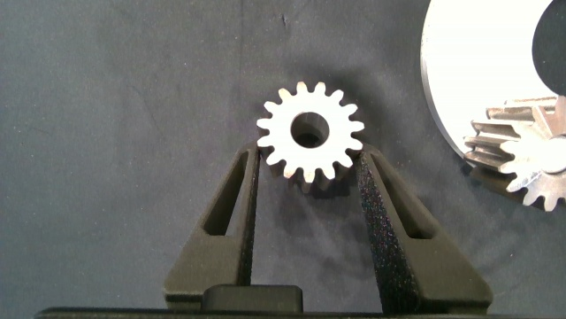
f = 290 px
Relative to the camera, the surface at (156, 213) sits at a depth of 0.155 metres.
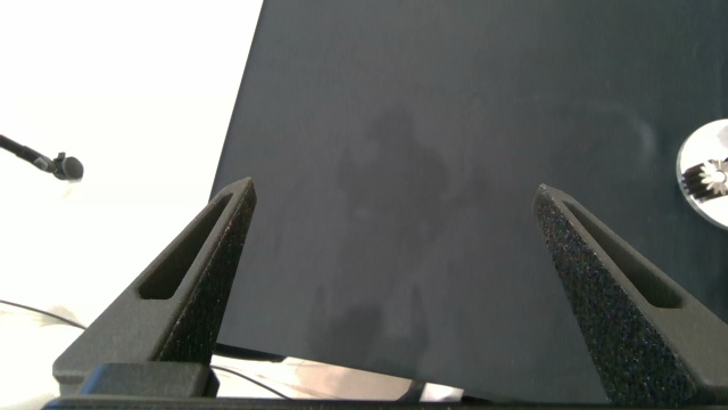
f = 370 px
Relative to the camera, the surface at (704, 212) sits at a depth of 0.411 metres.
